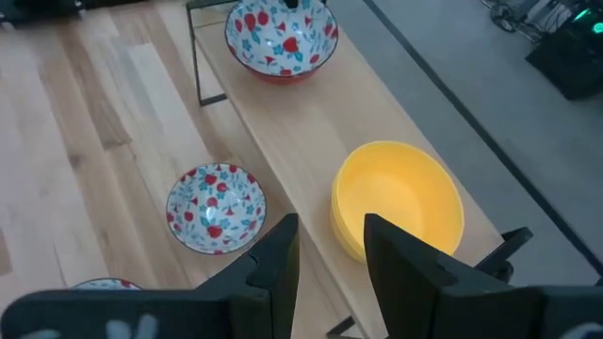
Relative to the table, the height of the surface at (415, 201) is 17 centimeters.
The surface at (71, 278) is 0 centimeters above the table.
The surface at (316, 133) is 15 centimeters above the table.
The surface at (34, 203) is 0 centimeters above the table.
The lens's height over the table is 43 centimeters.
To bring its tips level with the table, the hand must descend 33 centimeters.
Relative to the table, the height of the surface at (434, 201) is 19 centimeters.
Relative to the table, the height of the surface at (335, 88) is 15 centimeters.
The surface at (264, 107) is 15 centimeters above the table.
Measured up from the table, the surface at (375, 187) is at 17 centimeters.
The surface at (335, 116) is 15 centimeters above the table.
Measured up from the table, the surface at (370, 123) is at 15 centimeters.
